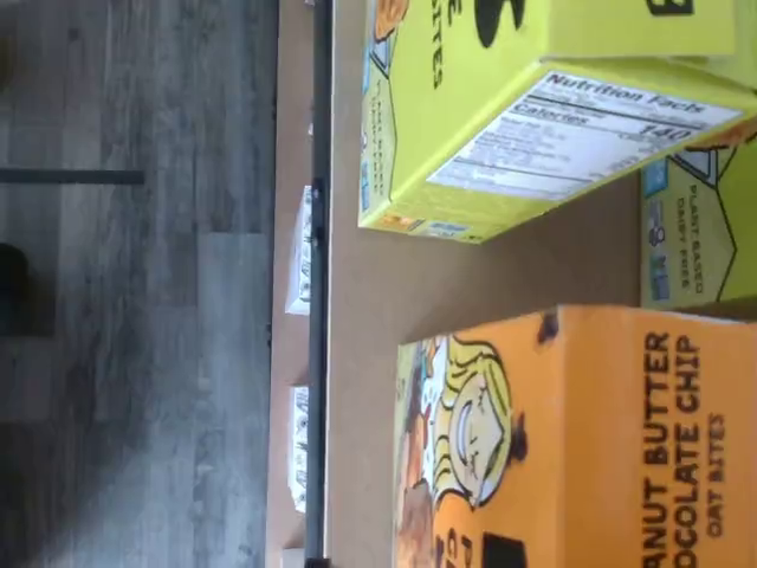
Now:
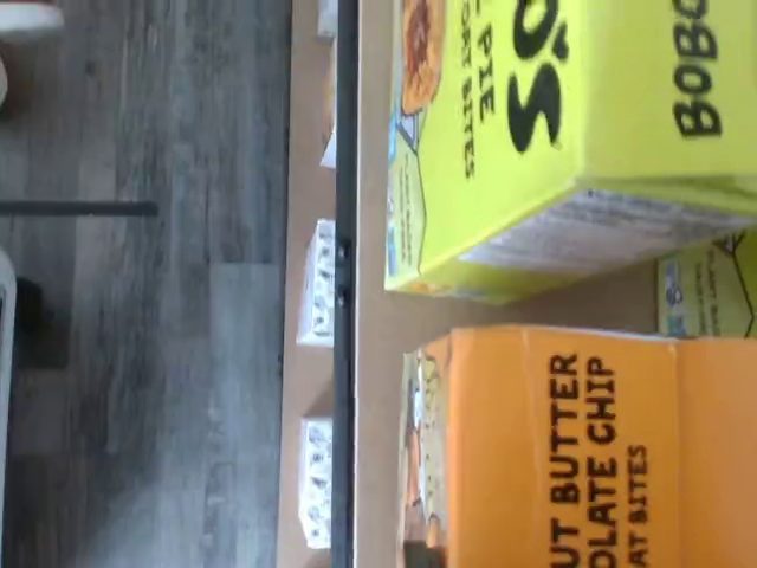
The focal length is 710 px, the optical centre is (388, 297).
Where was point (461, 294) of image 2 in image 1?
[437, 229]
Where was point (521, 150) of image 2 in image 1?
[486, 45]
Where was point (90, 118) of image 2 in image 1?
[74, 84]
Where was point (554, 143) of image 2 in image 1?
[519, 28]
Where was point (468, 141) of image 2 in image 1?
[437, 50]
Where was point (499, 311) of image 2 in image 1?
[478, 251]
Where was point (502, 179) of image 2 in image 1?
[469, 80]
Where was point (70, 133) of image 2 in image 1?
[54, 99]
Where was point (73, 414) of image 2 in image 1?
[60, 383]
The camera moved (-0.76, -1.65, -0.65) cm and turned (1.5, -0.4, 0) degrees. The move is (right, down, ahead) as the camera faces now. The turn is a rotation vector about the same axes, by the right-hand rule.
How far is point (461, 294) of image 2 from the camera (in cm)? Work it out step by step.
Match in image 1: (437, 229)
Lens distortion: small
Without the rotation = (437, 229) rotated by (-1.5, 0.4, 0) degrees = (442, 248)
Parallax in y = 248 - 294 = -46 px
Pixels from centre = 248 - 297 = -49 px
Depth = (focal length * move down - pixels from centre * move ahead) / parallax = (710 * (-1.65) - (-49) * (-0.65)) / (-46) = (-1171.5 - 31.85) / (-46) = -1203.35 / (-46) = 26.2 cm
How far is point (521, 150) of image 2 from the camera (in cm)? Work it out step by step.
Match in image 1: (486, 45)
Lens distortion: small
Without the rotation = (486, 45) rotated by (-1.5, 0.4, 0) degrees = (490, 66)
Parallax in y = 66 - 150 = -84 px
Pixels from centre = 66 - 297 = -231 px
Depth = (focal length * move down - pixels from centre * move ahead) / parallax = (710 * (-1.65) - (-231) * (-0.65)) / (-84) = (-1171.5 - 150.15) / (-84) = -1321.65 / (-84) = 15.7 cm
